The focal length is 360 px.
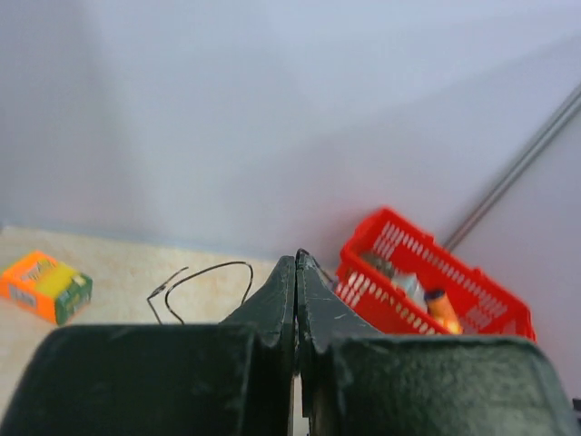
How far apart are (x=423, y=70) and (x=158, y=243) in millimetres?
727

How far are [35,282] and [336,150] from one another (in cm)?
64.4

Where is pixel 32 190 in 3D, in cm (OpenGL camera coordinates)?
(-54.0, 5.8, -72.0)

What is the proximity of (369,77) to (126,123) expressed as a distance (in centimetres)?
49.2

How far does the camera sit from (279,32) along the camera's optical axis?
0.633m

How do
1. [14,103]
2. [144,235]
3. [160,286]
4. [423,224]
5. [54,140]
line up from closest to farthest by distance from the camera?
[14,103] → [54,140] → [160,286] → [144,235] → [423,224]

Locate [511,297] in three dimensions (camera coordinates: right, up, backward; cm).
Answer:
(54.6, -19.9, -88.7)

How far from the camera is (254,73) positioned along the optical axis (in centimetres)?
67.0

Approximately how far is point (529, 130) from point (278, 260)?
754 millimetres

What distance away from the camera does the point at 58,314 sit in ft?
1.996

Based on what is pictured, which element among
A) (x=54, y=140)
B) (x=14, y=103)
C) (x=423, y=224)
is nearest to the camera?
(x=14, y=103)

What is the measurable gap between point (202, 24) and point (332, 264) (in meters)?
0.737

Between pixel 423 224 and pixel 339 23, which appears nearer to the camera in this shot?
pixel 339 23

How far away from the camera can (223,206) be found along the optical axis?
0.857m

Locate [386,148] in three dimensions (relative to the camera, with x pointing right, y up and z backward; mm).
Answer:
(220, 169, -855)

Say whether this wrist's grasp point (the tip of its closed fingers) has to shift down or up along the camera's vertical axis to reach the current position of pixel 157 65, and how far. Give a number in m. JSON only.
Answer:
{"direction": "up", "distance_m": 0.289}

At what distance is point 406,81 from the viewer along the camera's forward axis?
2.465 feet

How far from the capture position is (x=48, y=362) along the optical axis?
32mm

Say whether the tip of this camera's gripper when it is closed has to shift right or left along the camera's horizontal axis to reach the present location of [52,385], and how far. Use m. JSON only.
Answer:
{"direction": "left", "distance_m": 0.022}

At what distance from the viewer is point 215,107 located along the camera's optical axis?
69.7 centimetres

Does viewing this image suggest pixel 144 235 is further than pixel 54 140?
Yes

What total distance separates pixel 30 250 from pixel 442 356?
883mm

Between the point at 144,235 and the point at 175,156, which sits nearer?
the point at 175,156

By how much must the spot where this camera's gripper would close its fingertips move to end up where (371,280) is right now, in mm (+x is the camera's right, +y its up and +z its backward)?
(156, -107, -576)

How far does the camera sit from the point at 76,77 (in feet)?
1.991

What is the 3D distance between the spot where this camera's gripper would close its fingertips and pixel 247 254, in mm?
839

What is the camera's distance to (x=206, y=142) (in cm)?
74.0
